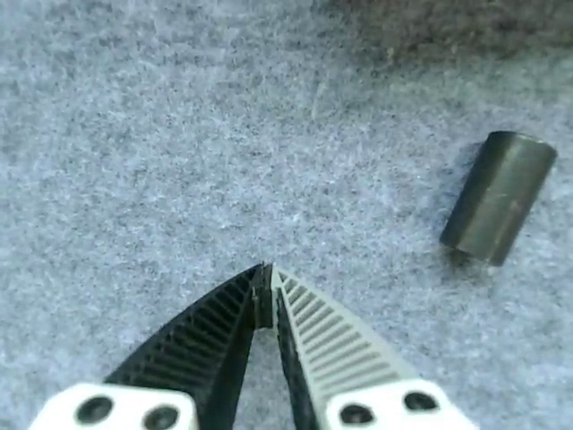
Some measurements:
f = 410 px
distance from the spot at pixel [530, 222] to the spare sleeve at [497, 196] = 21mm
sensor-to-spare sleeve at [497, 196] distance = 102mm
camera-to-spot at pixel [530, 222] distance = 114mm
the spot at pixel [449, 348] camera range = 119mm
the spot at pixel [514, 275] depth estimate = 116mm
